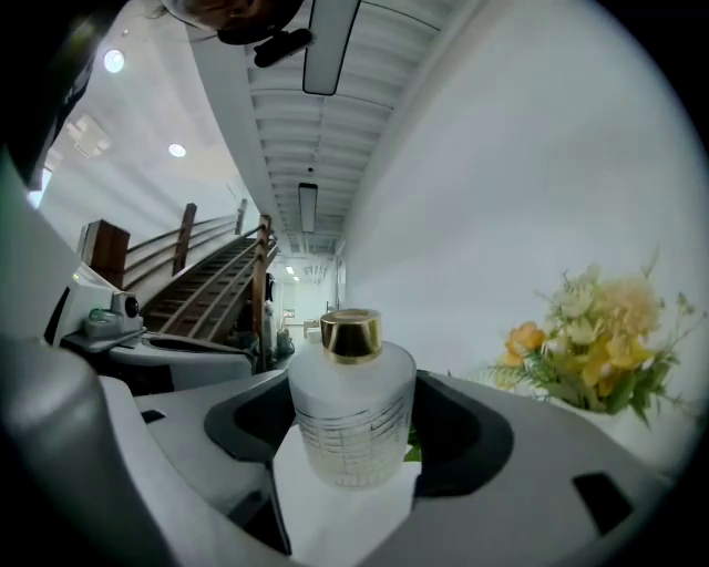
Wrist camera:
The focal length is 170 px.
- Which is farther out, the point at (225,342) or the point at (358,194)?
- The point at (358,194)
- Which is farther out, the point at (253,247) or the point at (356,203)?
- The point at (356,203)
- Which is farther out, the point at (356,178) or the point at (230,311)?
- The point at (356,178)
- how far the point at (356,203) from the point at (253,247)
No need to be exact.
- Approximately 1.5 meters
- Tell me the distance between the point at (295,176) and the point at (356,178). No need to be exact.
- Approximately 0.8 meters
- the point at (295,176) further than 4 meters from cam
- No
